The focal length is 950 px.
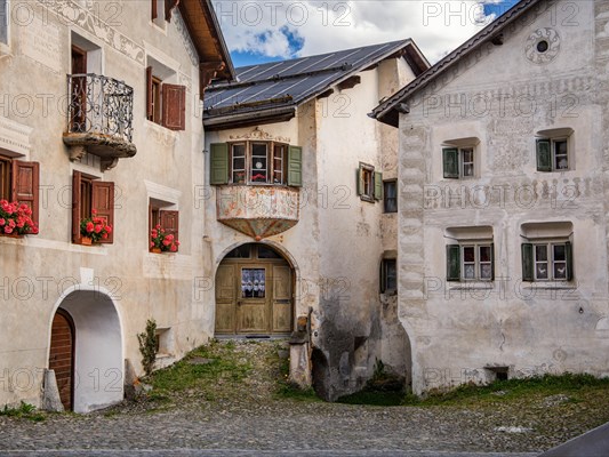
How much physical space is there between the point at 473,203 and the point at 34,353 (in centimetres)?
1091

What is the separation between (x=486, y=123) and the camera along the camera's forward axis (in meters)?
22.7

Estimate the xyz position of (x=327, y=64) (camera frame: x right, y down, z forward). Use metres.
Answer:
(0.70, -5.00, 29.06)

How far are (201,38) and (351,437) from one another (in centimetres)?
1303

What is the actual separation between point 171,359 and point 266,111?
684 centimetres

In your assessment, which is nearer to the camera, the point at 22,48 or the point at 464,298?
the point at 22,48

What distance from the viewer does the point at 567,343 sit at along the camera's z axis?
70.1 ft

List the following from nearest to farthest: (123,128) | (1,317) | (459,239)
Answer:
(1,317) → (123,128) → (459,239)

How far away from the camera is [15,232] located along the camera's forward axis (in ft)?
54.0

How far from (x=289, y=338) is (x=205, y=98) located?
812cm

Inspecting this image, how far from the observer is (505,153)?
22.5 m

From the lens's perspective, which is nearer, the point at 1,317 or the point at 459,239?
the point at 1,317

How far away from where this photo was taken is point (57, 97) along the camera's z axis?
1827cm

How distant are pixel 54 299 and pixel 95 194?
2.49m

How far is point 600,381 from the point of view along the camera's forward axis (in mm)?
20785

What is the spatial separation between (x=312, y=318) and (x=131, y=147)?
8.56 m

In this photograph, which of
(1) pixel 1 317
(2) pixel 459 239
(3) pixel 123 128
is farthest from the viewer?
(2) pixel 459 239

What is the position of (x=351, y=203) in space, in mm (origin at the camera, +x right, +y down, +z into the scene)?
(1357, -711, 27591)

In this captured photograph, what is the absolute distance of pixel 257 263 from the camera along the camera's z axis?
2664cm

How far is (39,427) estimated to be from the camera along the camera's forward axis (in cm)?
1520

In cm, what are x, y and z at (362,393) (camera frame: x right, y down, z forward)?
(166, 471, 2717)

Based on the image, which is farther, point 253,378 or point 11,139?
point 253,378

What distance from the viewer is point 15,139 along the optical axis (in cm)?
1688
